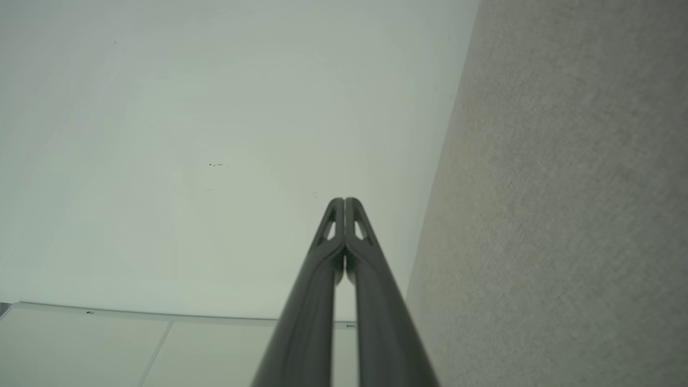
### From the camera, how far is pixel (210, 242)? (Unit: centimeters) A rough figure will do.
85

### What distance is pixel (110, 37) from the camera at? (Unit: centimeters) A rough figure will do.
51

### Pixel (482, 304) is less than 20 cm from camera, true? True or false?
False.

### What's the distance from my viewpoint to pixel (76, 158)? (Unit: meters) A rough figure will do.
0.68

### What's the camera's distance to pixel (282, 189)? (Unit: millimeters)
710

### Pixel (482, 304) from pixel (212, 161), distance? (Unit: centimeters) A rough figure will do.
65

